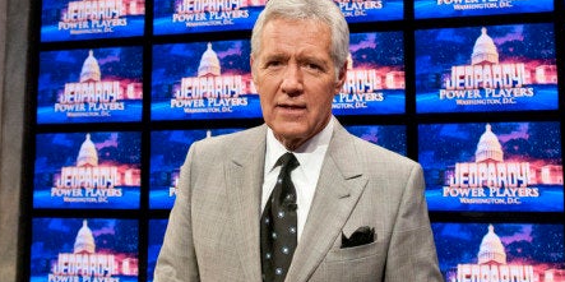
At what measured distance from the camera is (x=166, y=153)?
165 inches

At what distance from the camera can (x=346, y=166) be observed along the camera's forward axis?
1586mm

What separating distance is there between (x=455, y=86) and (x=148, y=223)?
7.99 ft

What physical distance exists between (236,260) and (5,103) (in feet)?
12.7

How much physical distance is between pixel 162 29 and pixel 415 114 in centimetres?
203

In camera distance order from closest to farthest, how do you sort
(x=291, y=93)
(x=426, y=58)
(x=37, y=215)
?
(x=291, y=93)
(x=426, y=58)
(x=37, y=215)

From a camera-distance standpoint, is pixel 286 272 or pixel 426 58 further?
pixel 426 58

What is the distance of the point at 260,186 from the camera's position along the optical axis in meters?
1.63

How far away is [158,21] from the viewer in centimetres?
434

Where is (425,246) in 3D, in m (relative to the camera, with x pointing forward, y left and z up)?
(1.52, -0.40, -0.29)

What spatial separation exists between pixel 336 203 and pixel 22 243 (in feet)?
12.5

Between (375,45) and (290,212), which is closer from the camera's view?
(290,212)

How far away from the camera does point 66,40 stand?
4582mm

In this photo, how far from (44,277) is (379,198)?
3668 mm

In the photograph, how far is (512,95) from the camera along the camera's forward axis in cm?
356

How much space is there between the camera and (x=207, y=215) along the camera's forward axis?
63.9 inches

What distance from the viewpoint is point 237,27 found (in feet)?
13.6

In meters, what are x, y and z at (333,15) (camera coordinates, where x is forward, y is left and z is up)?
(1.51, -0.14, 0.34)

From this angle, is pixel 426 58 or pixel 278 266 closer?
pixel 278 266

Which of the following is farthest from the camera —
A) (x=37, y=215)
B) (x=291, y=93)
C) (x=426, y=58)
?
(x=37, y=215)

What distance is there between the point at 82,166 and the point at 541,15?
352 centimetres

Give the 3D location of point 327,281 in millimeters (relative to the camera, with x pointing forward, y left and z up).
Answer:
(1449, -118, -368)

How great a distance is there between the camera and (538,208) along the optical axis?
347 centimetres
